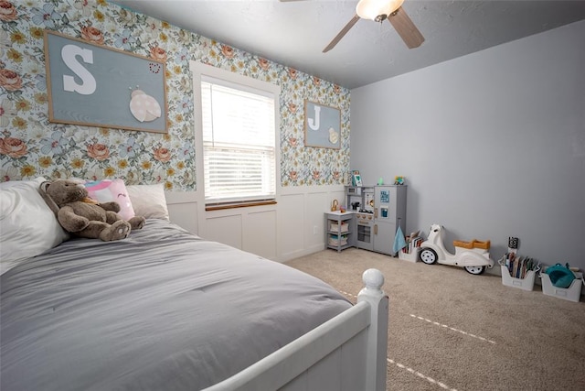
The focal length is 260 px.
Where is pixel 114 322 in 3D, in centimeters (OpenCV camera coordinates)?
(-45, 32, 66)

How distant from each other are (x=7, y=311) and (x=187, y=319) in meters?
0.54

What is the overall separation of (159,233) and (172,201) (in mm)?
947

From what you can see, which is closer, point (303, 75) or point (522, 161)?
point (522, 161)

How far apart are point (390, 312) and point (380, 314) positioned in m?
1.38

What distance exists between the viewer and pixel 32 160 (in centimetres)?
181

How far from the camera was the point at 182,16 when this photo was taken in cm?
226

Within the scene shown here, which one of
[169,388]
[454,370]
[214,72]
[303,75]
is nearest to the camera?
[169,388]

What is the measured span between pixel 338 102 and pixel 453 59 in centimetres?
156

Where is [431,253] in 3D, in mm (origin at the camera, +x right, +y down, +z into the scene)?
(1725, 713, 3250)

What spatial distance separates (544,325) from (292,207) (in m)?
2.58

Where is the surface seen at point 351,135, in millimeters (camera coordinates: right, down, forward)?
(971, -994, 4328)

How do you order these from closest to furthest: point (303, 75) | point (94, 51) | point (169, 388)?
point (169, 388) → point (94, 51) → point (303, 75)

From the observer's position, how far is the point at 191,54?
8.27 ft

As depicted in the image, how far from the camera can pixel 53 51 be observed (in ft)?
6.08

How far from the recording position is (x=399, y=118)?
3727mm

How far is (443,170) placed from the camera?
3.36m

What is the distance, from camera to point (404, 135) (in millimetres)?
3691

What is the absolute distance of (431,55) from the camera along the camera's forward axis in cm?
307

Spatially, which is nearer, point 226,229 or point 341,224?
point 226,229

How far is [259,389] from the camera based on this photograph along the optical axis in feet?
1.94

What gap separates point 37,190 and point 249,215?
186 cm

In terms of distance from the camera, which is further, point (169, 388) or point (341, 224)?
point (341, 224)
